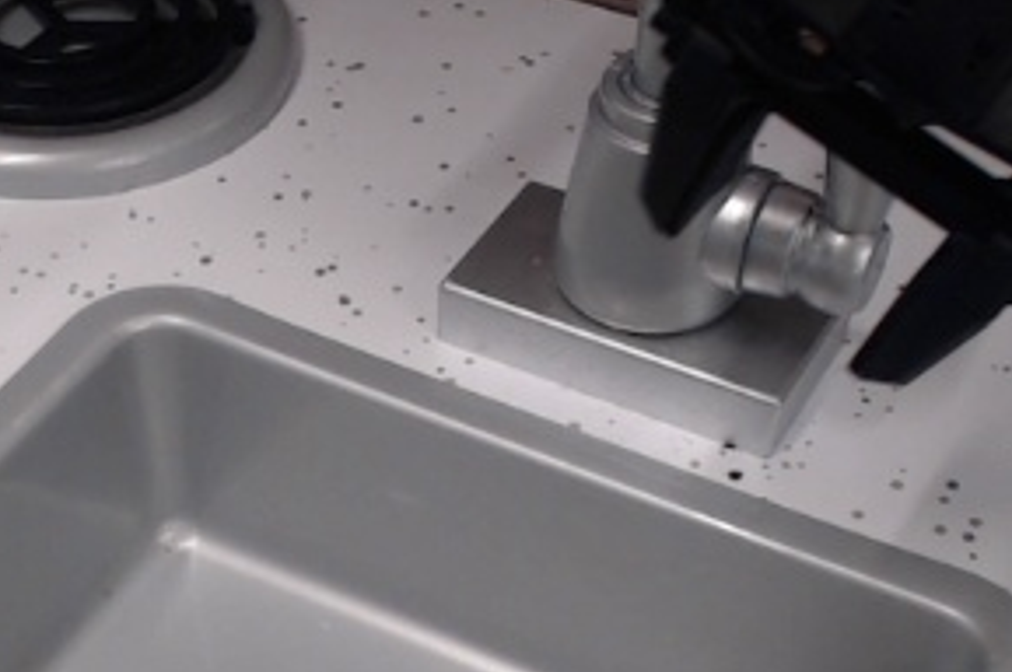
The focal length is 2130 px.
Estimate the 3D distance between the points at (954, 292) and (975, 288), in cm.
0.5
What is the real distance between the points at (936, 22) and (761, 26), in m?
0.040
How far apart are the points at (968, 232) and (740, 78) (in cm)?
5.2
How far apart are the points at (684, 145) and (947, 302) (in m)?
0.061
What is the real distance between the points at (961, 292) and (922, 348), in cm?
1.8
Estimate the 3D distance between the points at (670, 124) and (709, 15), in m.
0.025
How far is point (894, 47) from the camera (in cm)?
39.0
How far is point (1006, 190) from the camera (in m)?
0.411
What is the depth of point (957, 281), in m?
0.410
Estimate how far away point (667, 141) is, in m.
0.432
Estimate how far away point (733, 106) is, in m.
0.417
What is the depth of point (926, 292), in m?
0.416
